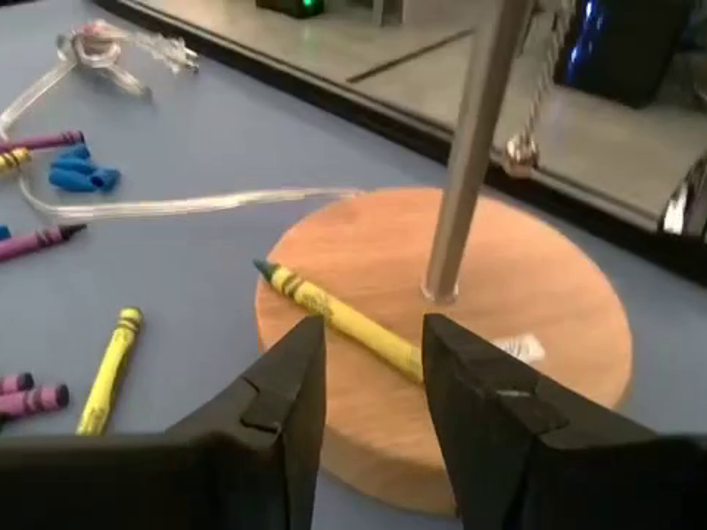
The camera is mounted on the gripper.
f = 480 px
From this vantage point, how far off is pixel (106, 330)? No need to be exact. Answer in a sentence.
The camera is separated from pixel (106, 330) by 20 centimetres.

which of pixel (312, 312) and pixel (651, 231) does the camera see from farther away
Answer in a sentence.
Comparing pixel (312, 312) with pixel (651, 231), the object at greater depth is pixel (651, 231).

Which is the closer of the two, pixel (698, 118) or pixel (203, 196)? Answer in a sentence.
Pixel (698, 118) and pixel (203, 196) differ in depth, and the closer of them is pixel (203, 196).

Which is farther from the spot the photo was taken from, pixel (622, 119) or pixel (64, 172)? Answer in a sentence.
Seen from the camera, of pixel (622, 119) and pixel (64, 172) the further one is pixel (622, 119).

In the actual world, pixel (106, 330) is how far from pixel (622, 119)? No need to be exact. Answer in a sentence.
Pixel (106, 330) and pixel (622, 119) sit about 258 centimetres from each other.

